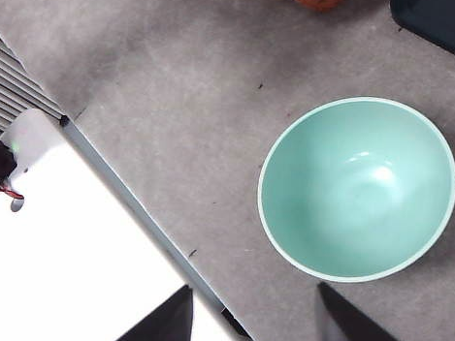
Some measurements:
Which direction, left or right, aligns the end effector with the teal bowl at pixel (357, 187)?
Easy: right.
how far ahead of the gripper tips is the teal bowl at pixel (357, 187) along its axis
19.3 cm more.
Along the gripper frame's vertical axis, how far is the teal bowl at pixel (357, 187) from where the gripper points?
The gripper should go 3.9 cm down.
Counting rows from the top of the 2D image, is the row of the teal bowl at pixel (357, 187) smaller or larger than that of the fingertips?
The row number is smaller for the teal bowl at pixel (357, 187).
